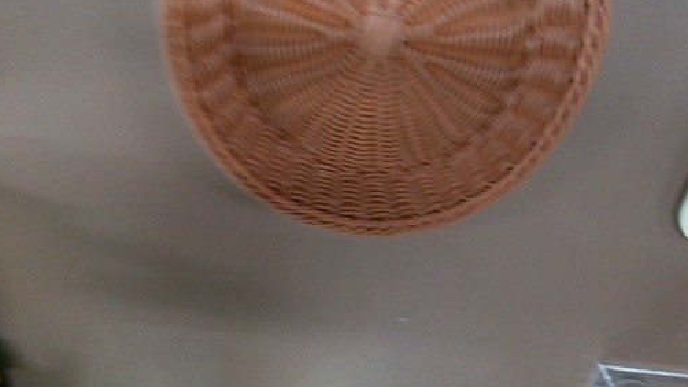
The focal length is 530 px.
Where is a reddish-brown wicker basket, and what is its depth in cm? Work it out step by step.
Position in the image: (383, 56)
Edge pixels: (172, 65), (596, 65)
Size in the image = 596 - 172 = 424 px
Actual size ≈ 28.9 cm
Distance = focal length × actual size / size in the image = 530 × 28.9 / 424 = 36.1 cm
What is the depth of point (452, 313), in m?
0.522
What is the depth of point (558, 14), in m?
0.361
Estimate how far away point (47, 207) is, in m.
0.500
